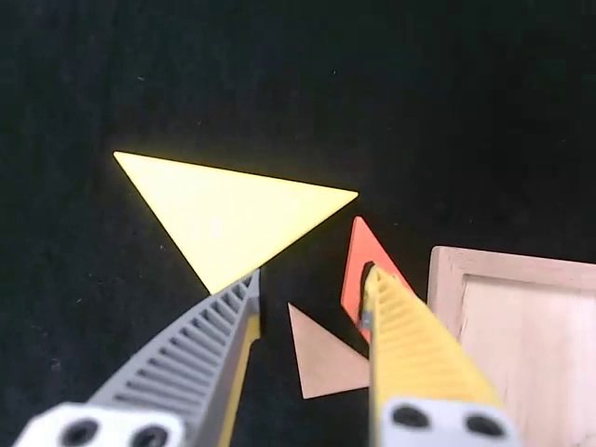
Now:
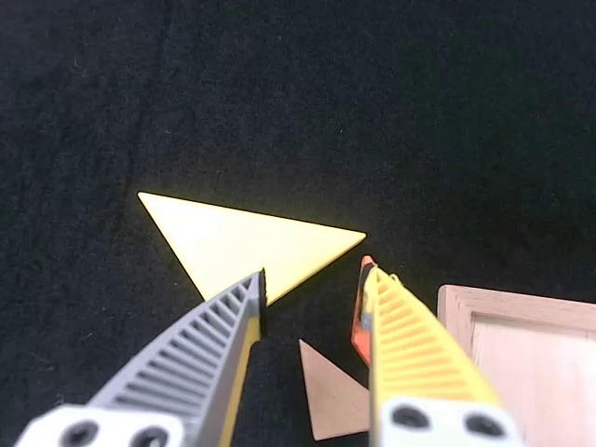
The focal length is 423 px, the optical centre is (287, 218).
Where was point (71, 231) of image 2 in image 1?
[47, 194]
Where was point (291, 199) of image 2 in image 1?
[278, 154]
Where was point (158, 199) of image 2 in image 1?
[136, 159]
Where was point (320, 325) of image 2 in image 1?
[310, 287]
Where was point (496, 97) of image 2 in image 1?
[511, 28]
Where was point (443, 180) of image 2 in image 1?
[445, 128]
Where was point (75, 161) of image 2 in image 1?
[42, 116]
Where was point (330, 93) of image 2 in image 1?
[322, 26]
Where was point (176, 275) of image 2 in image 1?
[161, 238]
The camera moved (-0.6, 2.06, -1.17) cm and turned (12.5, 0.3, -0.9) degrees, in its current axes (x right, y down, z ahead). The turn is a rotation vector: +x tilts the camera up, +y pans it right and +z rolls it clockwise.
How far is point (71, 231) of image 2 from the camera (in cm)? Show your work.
Same point in image 1: (47, 194)
Lens distortion: small
Corrected for the turn = (47, 194) rotated by (-12.5, -0.3, 0.9) degrees = (41, 283)
Disparity in y = 283 - 231 = 52 px
Pixels from centre = 283 - 218 = 65 px
Depth = (focal length × move down - pixels from centre × move ahead) / disparity = (423 × 2.06 - 65 × (-1.17)) / 52 = (871.38 - (-76.05)) / 52 = 947.43 / 52 = 18.2 cm
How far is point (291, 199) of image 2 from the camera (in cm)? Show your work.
Same point in image 1: (278, 154)
Lens distortion: small
Corrected for the turn = (278, 154) rotated by (-12.5, -0.3, 0.9) degrees = (276, 247)
Disparity in y = 247 - 199 = 48 px
Pixels from centre = 247 - 218 = 29 px
Depth = (focal length × move down - pixels from centre × move ahead) / disparity = (423 × 2.06 - 29 × (-1.17)) / 48 = (871.38 - (-33.93)) / 48 = 905.31 / 48 = 18.9 cm
